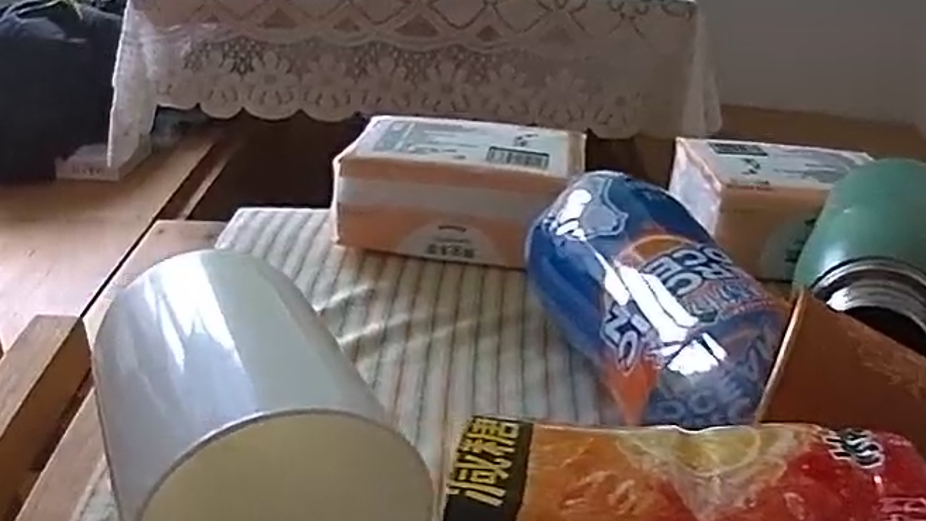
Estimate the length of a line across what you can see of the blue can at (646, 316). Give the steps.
Actual span ≈ 5.6 cm
Endpoints: (596, 367), (718, 246)
Span in pixels = √((718 − 596)² + (367 − 246)²) = 172 px
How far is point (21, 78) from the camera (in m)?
1.156
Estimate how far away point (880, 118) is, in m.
1.777
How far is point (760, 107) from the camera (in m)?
1.771
